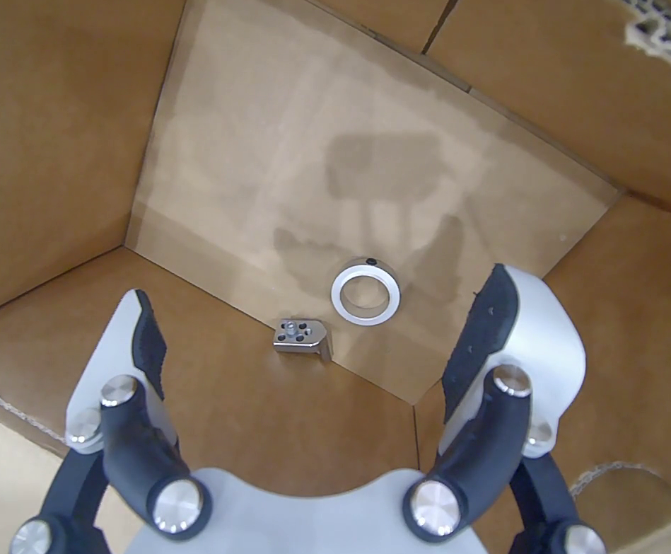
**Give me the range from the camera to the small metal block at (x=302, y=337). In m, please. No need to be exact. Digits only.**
0.26

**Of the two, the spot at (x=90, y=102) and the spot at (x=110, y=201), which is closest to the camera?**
spot at (x=90, y=102)

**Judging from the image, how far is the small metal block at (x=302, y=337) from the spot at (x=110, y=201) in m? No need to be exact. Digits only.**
0.17

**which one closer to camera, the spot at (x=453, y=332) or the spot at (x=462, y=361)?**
spot at (x=462, y=361)

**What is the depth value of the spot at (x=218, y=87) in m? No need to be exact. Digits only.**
0.21

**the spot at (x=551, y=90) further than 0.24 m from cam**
No.

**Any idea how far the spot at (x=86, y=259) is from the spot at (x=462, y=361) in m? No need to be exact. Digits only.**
0.27

